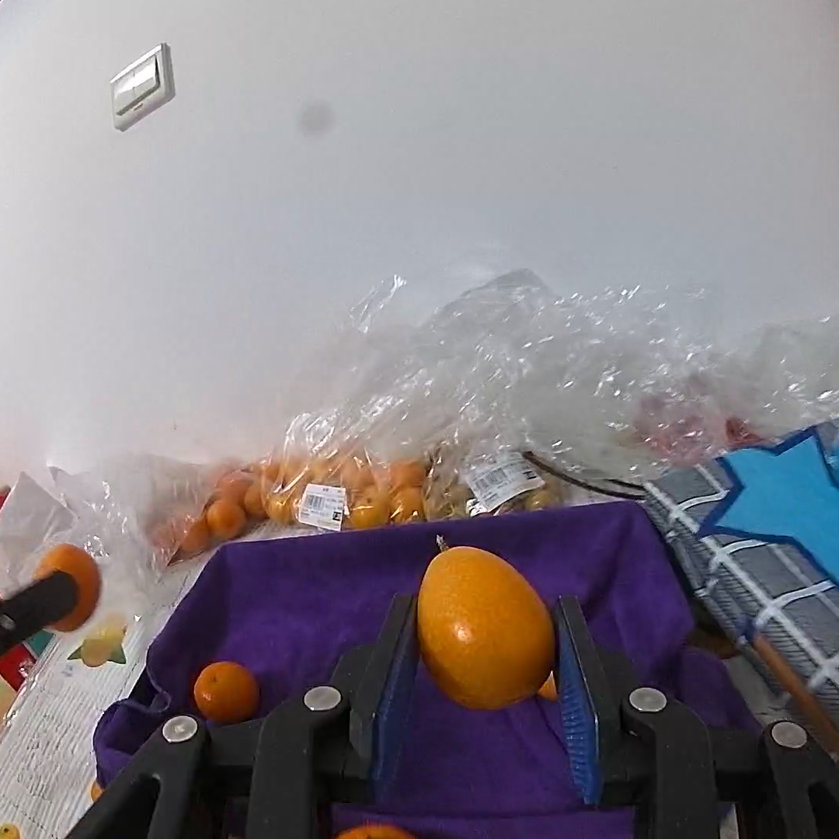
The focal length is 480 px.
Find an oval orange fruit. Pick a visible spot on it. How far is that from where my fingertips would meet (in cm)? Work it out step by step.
Where the fingertips would meet: at (488, 619), depth ≈ 12.9 cm
Oval orange fruit: at (482, 628), depth ≈ 10.2 cm
Ahead = object depth − fingertip depth = 10.2 − 12.9 = -2.7 cm
Right of the fingertips ≈ -0.2 cm
Down from the fingertips ≈ -0.6 cm
Distance = √(ahead² + right² + down²) = √((-2.7)² + (-0.2)² + (-0.6)²) = 2.8 cm
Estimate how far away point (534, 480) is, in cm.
36.1
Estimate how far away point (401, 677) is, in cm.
9.0
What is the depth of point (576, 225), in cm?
37.4
